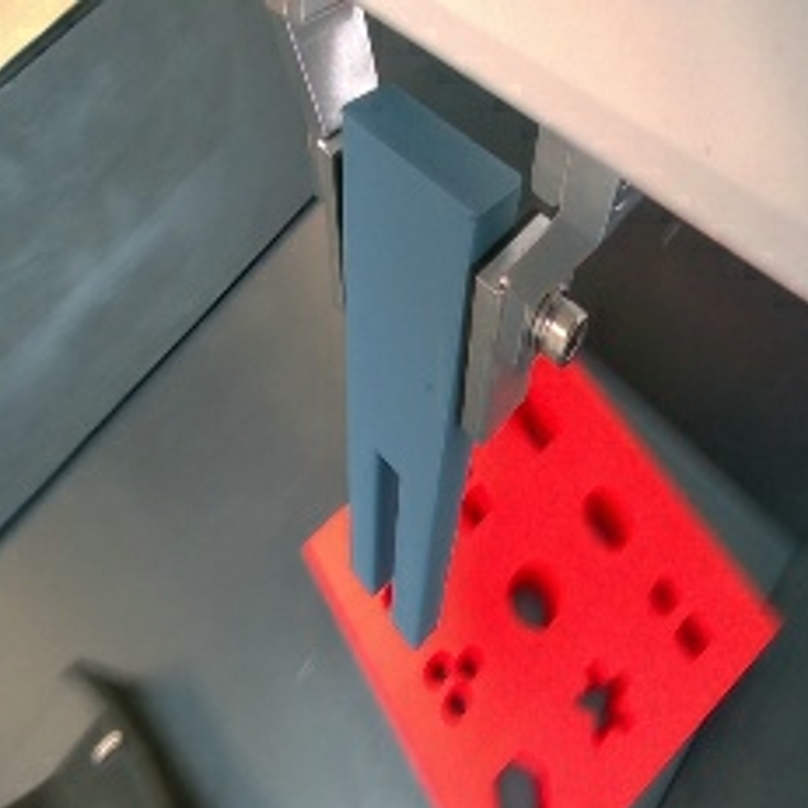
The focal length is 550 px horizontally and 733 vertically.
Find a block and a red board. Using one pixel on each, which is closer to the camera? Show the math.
Block: at (424, 204), depth ≈ 10.9 cm
Red board: at (578, 571), depth ≈ 37.7 cm
Comparison: 10.9 < 37.7
Closer to the camera: block
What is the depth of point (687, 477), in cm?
44.1
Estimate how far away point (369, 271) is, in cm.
13.2
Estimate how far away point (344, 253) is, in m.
0.137
